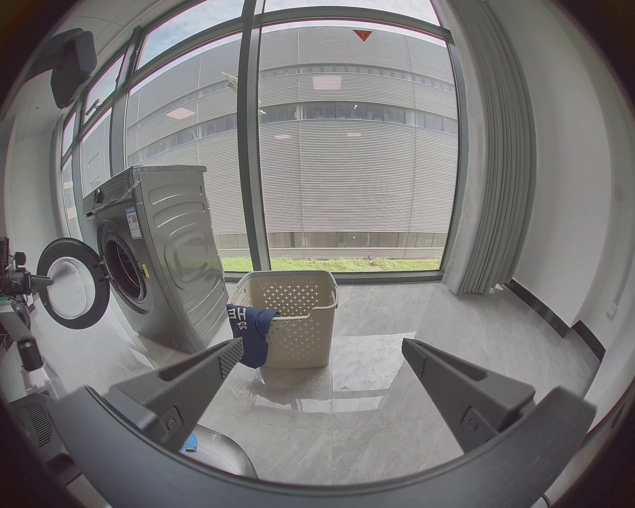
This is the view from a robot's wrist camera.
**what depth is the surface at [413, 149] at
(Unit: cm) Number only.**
95

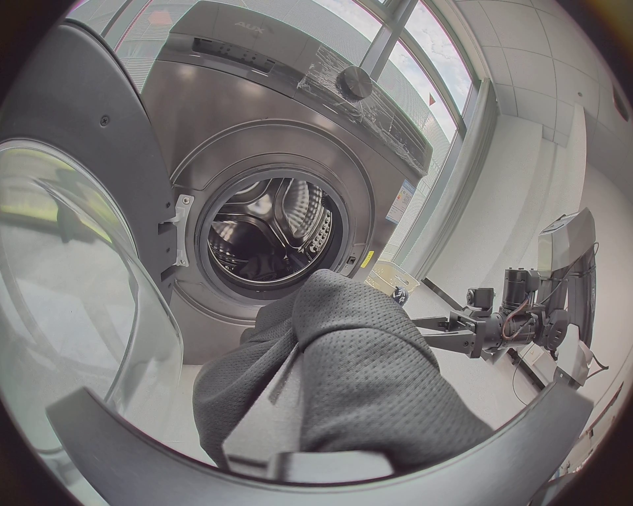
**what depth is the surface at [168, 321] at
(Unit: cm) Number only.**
12

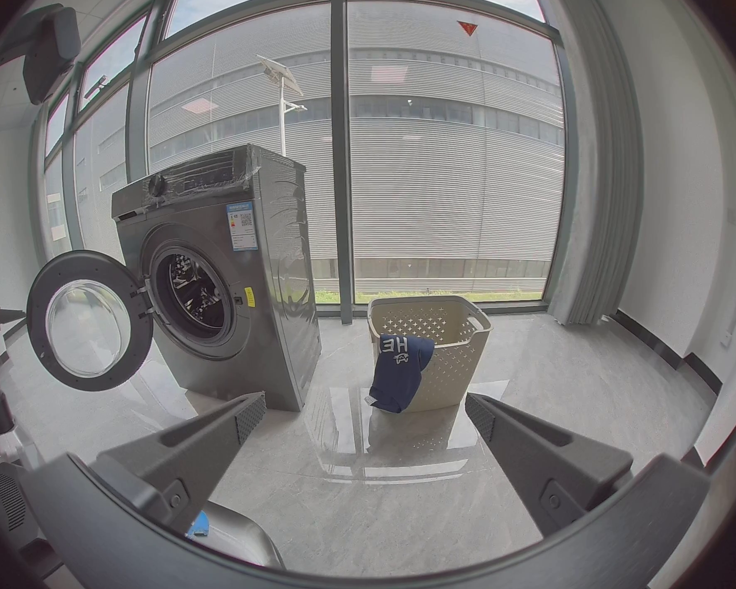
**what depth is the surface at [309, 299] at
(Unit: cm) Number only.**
84

